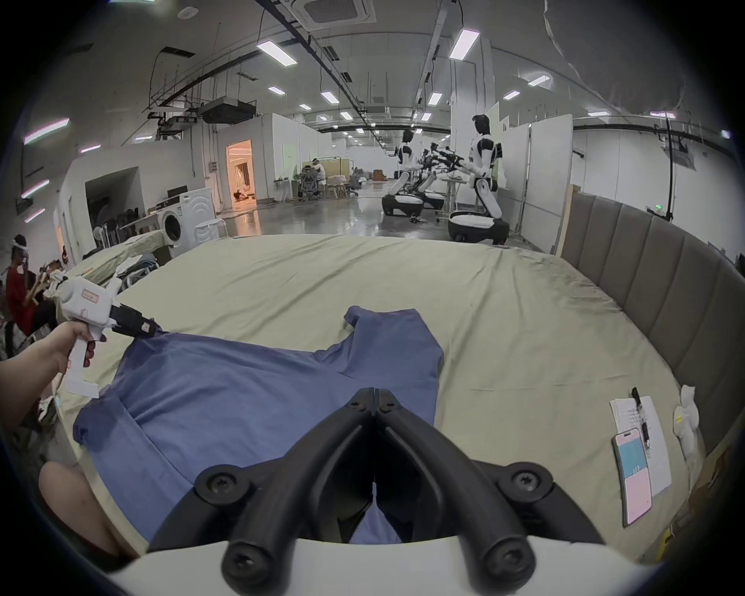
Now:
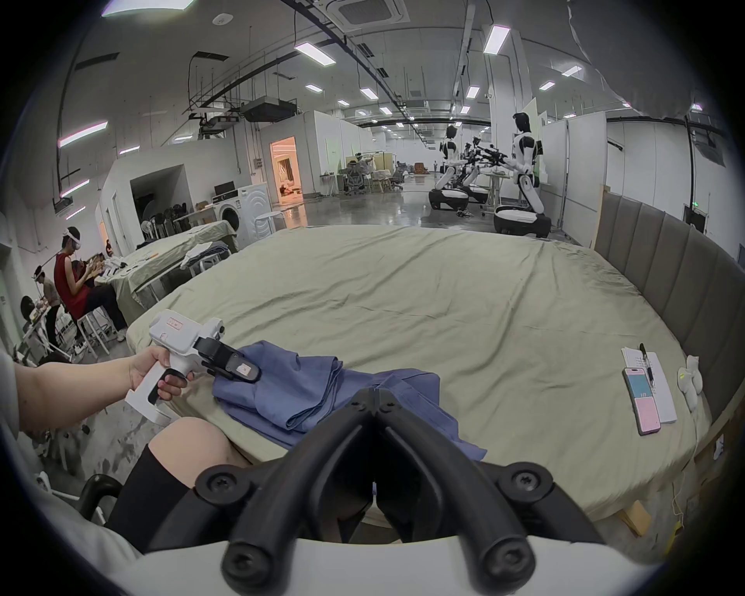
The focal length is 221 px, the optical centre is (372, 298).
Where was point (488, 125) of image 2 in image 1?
[448, 132]
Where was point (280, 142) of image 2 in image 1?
[236, 145]
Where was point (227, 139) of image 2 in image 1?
[184, 140]
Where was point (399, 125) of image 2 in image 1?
[360, 131]
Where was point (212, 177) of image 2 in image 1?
[166, 180]
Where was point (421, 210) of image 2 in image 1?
[378, 217]
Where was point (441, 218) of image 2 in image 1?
[394, 224]
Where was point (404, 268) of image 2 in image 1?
[311, 292]
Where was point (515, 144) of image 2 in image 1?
[473, 147]
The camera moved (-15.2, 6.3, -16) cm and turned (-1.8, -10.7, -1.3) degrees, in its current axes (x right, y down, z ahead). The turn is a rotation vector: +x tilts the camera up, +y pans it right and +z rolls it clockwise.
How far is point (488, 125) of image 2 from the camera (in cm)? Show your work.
Same point in image 1: (448, 132)
Lens distortion: too large to triangulate
Estimated depth ≈ 556.8 cm
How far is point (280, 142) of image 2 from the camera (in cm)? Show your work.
Same point in image 1: (236, 145)
Lens distortion: too large to triangulate
Estimated depth ≈ 623.0 cm
